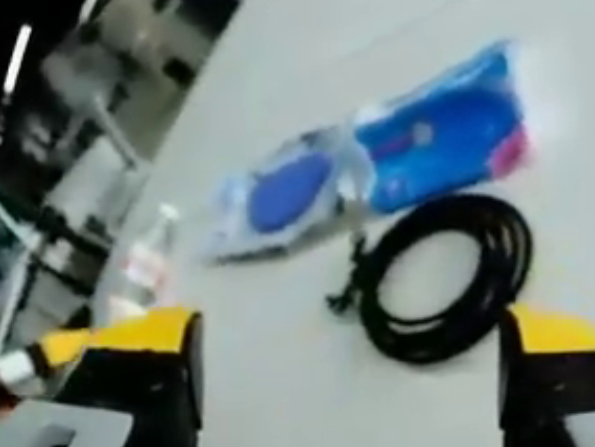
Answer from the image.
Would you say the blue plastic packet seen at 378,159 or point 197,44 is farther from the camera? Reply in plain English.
Of the blue plastic packet seen at 378,159 and point 197,44, the camera is farther from point 197,44.
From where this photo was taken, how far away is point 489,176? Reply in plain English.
Relative to the camera, point 489,176 sits at a depth of 10.0 inches.
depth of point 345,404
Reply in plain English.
From the viewpoint of this photo, point 345,404 is 10.3 inches away.
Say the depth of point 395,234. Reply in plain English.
The range from the camera to point 395,234 is 11.0 inches.
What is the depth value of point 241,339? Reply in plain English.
Point 241,339 has a depth from the camera of 14.7 inches.
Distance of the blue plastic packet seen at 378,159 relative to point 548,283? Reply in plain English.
The segment joining point 548,283 and the blue plastic packet seen at 378,159 has a length of 6.5 inches.
